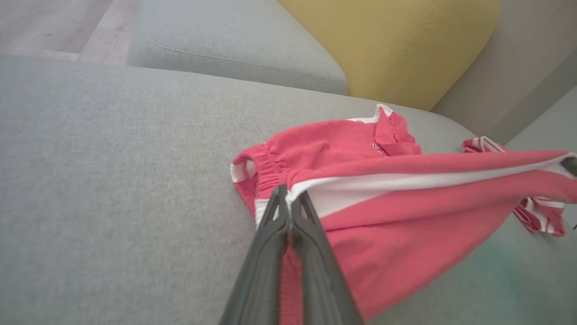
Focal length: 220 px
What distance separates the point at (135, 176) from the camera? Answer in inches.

approximately 6.9 inches

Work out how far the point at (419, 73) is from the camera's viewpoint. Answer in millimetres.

approximately 613 millimetres

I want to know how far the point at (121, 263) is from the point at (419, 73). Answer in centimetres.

approximately 75.4 centimetres

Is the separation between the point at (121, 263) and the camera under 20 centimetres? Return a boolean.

true

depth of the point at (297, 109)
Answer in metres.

approximately 0.330 metres

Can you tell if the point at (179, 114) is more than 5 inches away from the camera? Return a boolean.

true

